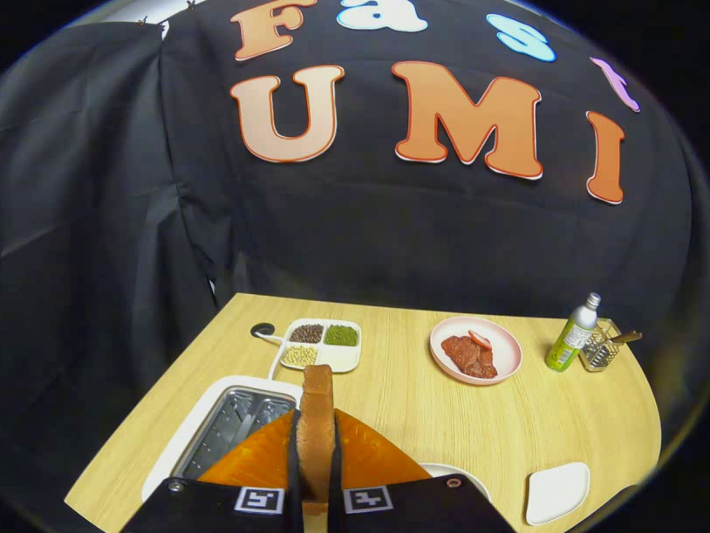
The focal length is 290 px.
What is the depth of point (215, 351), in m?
0.564
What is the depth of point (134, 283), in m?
0.748
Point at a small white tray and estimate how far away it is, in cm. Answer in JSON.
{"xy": [340, 357], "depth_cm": 51.9}
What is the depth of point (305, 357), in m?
0.522
